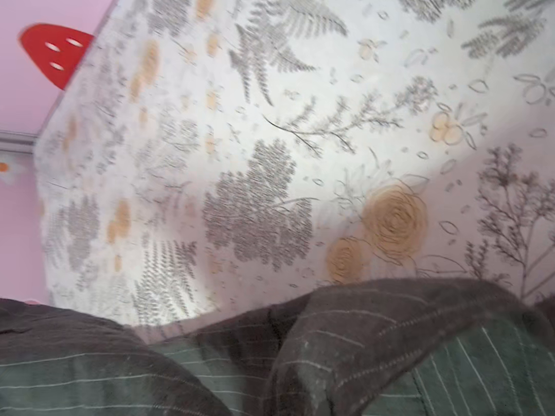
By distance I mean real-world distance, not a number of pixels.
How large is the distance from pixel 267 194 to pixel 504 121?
16.2cm

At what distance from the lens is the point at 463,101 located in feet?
0.508

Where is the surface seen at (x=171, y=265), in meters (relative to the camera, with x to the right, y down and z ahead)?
(-0.101, 0.055, 0.369)

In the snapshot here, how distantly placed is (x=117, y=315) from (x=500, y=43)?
0.486 meters

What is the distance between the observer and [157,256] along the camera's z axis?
391mm

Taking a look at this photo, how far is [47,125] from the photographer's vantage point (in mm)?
705

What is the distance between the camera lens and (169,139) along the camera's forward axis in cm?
37.1

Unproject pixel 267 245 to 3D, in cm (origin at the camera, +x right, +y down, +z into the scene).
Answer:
(-0.5, 2.6, 26.0)

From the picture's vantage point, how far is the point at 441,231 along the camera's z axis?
16.1cm

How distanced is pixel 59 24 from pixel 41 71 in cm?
11.6

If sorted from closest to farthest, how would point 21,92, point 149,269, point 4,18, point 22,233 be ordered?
point 149,269 < point 4,18 < point 21,92 < point 22,233

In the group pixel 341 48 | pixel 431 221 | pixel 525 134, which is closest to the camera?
pixel 525 134

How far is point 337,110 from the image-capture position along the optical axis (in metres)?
0.212

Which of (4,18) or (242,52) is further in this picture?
(4,18)

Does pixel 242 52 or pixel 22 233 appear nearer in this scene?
pixel 242 52

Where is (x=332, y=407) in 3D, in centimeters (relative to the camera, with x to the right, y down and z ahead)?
(1.4, 4.7, 8.4)

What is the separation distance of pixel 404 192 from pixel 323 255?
0.223ft

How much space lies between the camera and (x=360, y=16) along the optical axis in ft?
0.659

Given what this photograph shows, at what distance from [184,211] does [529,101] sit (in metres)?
0.291

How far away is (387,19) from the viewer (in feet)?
0.613

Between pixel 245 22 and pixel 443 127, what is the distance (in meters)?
0.184

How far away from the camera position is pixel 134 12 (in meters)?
0.432

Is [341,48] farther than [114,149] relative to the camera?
No
